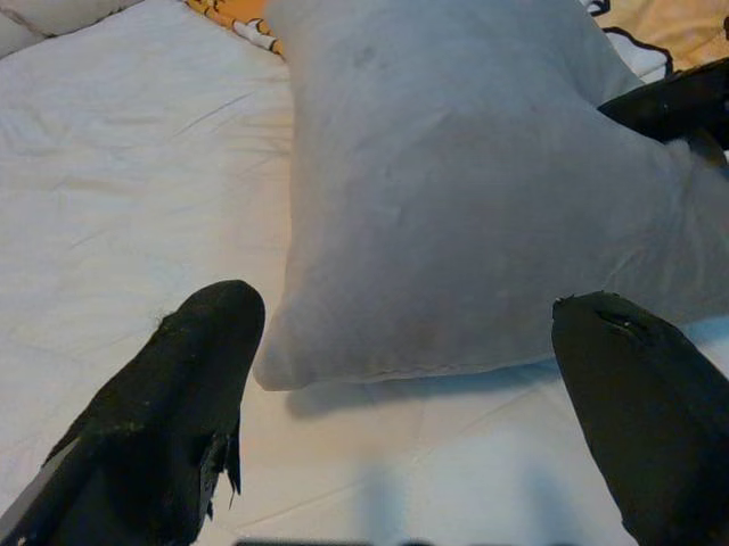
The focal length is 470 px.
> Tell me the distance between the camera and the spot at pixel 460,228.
0.196 m
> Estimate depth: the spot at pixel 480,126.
0.201 m
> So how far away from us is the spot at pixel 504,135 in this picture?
0.198 m
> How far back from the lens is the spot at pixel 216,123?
0.516 m
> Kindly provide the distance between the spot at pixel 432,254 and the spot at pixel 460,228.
0.016 m
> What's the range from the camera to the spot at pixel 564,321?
0.097 m
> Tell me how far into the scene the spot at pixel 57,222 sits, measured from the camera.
0.448 m
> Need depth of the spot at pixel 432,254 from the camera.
0.197 m
